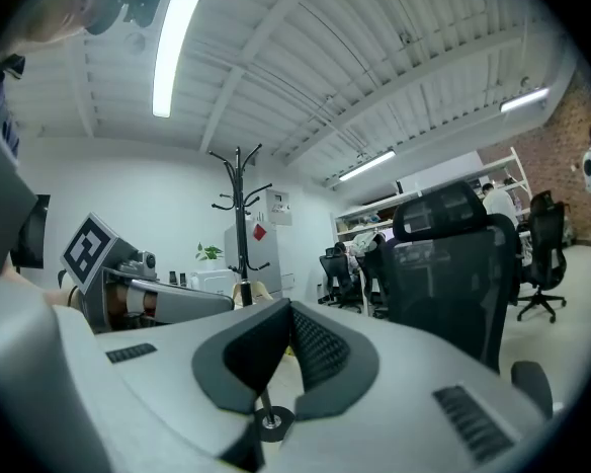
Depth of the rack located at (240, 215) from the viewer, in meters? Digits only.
0.737
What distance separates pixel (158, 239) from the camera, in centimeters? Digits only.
140.7
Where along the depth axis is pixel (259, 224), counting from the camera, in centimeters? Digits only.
168.7
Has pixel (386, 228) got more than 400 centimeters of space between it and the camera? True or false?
false
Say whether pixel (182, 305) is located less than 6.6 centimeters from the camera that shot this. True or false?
false
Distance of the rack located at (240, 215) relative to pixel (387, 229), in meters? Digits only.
2.470
